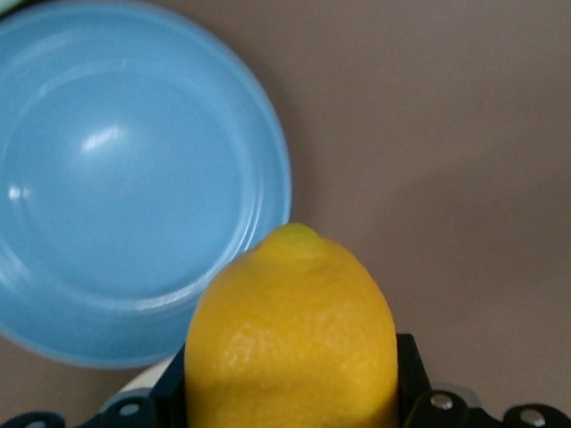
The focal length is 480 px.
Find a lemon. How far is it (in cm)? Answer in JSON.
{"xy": [291, 349], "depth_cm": 11.4}
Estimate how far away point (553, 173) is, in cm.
28.7
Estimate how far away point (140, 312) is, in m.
0.271
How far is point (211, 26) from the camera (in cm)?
26.8
